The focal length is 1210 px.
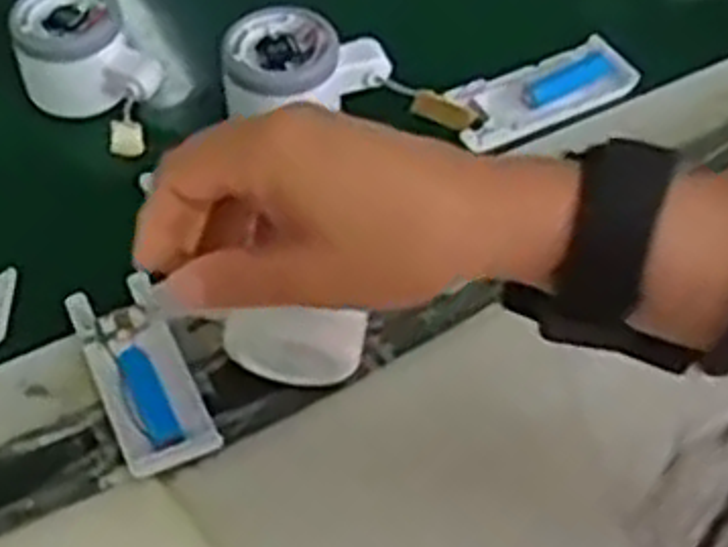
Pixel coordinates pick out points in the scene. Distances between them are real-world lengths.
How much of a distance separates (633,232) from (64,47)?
1.100ft

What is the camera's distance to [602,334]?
1.384 ft

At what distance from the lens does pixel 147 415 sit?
0.50m

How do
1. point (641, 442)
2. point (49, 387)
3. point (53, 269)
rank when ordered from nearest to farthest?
point (641, 442) < point (49, 387) < point (53, 269)

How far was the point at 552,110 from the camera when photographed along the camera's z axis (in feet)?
2.06

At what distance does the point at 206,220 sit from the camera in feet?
1.44

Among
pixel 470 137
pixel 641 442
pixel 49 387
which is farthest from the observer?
pixel 470 137

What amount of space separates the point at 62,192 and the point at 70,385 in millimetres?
283

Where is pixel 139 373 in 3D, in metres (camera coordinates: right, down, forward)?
(-0.096, 0.043, 0.510)

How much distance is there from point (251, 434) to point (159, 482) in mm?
43

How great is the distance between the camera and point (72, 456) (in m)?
0.50

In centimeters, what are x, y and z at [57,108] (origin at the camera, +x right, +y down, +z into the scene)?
(-16.2, -8.7, 62.9)

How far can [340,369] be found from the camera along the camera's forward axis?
51.5 centimetres

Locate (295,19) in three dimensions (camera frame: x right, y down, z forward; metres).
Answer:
(-0.034, -0.127, 0.604)

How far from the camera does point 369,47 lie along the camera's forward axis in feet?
2.03

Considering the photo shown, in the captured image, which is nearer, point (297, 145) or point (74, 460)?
point (297, 145)

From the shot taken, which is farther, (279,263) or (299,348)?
(299,348)

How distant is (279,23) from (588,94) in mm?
164

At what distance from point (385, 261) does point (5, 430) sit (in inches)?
8.34

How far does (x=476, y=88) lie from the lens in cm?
62.6

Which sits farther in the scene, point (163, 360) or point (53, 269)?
point (53, 269)

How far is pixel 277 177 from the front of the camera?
1.276 ft
